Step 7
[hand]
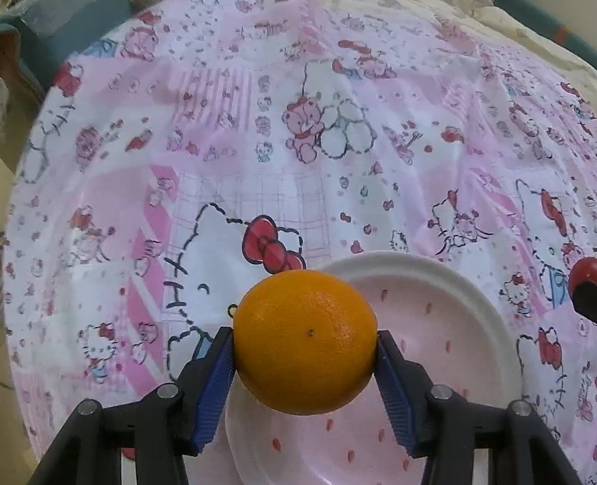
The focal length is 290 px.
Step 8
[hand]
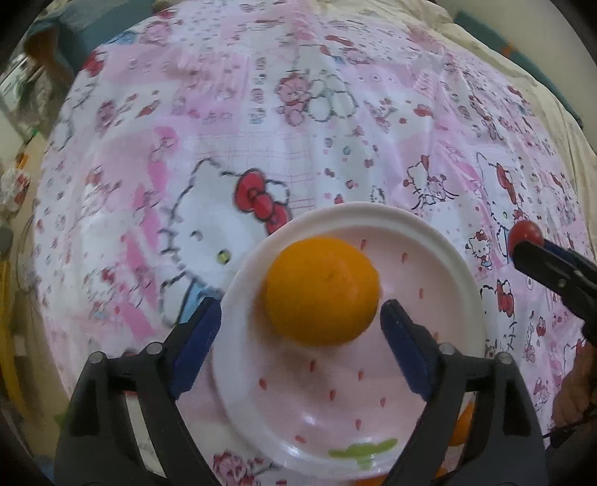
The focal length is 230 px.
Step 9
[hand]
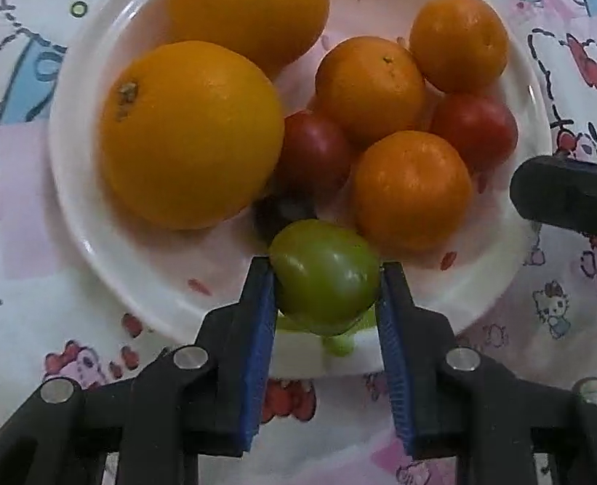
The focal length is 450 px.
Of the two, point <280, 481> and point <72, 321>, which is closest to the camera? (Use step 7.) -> point <280, 481>
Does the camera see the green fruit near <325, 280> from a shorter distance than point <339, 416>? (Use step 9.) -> yes
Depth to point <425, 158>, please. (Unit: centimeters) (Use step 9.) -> about 14.5 cm
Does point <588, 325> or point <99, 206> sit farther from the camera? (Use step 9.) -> point <588, 325>
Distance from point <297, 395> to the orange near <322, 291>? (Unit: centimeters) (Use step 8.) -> about 8.2 cm
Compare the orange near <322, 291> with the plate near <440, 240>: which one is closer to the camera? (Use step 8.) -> the orange
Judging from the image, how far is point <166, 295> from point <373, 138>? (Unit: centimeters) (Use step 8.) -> about 21.1 cm
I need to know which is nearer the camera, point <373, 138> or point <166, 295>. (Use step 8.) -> point <166, 295>
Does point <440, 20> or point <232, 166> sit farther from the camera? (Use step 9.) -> point <440, 20>
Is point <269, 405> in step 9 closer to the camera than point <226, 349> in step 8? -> no
